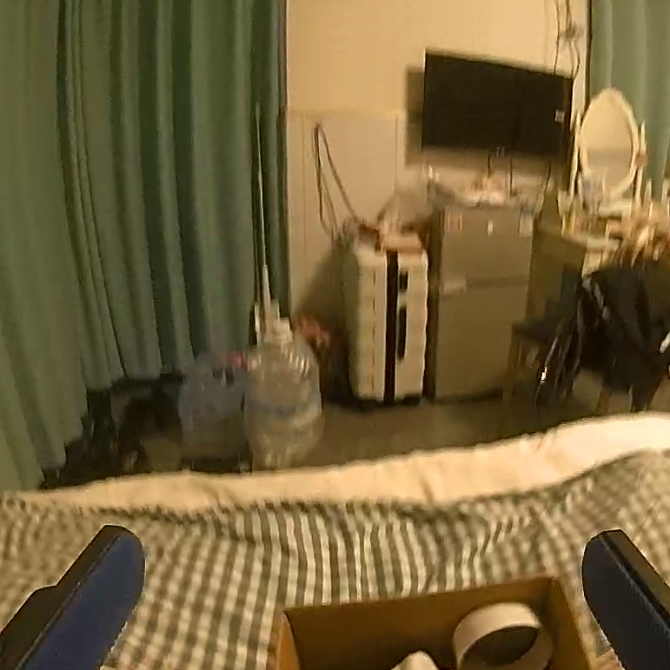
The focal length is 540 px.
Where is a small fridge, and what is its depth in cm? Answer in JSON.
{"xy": [480, 246], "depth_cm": 197.0}
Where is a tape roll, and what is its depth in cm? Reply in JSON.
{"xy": [520, 658], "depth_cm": 40.5}
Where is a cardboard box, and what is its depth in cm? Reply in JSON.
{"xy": [355, 642], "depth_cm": 39.9}
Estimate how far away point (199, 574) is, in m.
0.47
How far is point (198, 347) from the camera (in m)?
2.34
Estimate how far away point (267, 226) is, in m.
2.20
